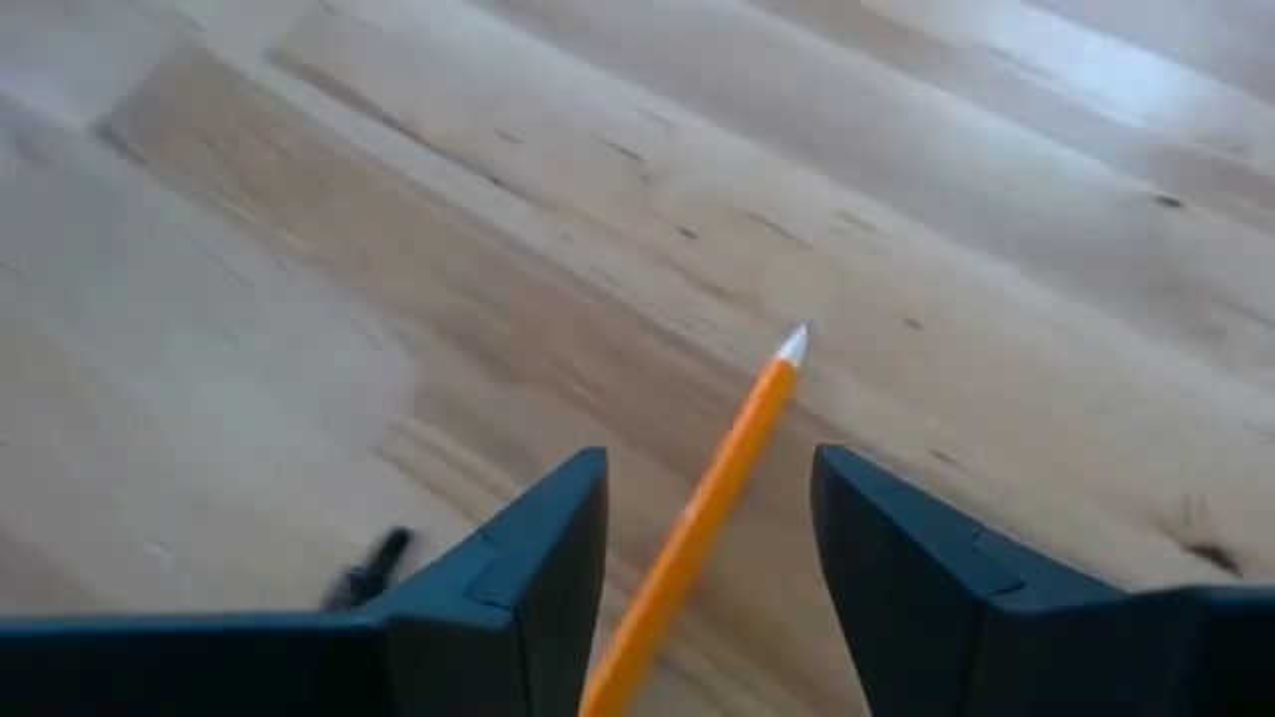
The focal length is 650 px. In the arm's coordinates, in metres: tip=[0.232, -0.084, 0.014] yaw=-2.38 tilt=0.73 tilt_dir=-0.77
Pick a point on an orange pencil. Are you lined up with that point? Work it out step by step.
Orange pencil: at (662, 594)
Where the gripper would land if lowered straight down: (699, 501)
Gap right in the image ≈ -0.009 m
Gap up in the image ≈ -0.019 m
Image right, in the arm's axes = (cos(yaw), sin(yaw)) = (cos(-2.38), sin(-2.38)) = (-0.724, -0.690)
Image up, in the arm's axes = (-sin(yaw), cos(yaw)) = (0.690, -0.724)
Move = gap right × image right + gap up × image up = -0.009 × (-0.724, -0.690) + (-0.019) × (0.690, -0.724) = (-0.007, 0.020) m
New position = tip + move = (0.232, -0.084) + (-0.007, 0.020) = (0.225, -0.064) m
Distance to move = √((-0.007)² + 0.020²) = 0.021 m
Lined up (within 0.02 m)? 0.021 ≥ 0.02, so no
